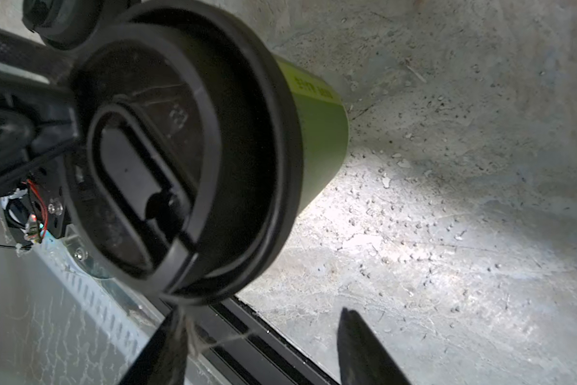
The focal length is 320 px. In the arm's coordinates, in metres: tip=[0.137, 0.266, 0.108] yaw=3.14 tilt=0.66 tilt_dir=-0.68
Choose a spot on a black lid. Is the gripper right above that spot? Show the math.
Black lid: at (185, 172)
Spot straight below the gripper: (355, 227)
Offset right in the picture ≈ -0.012 m
Offset up in the picture ≈ 0.044 m
Picture right, in the arm's axes = (cos(yaw), sin(yaw)) = (cos(3.14), sin(3.14)) = (-1.000, 0.002)
Picture up, in the arm's axes = (-sin(yaw), cos(yaw)) = (-0.002, -1.000)
Move = offset right × picture right + offset up × picture up = -0.012 × (-1.000, 0.002) + 0.044 × (-0.002, -1.000) = (0.012, -0.044) m
New position = tip + move = (0.137, 0.266) + (0.012, -0.044) = (0.149, 0.222) m
Length of the move = √(0.012² + (-0.044)²) = 0.046 m
Lined up (within 0.02 m)? 0.046 ≥ 0.02, so no
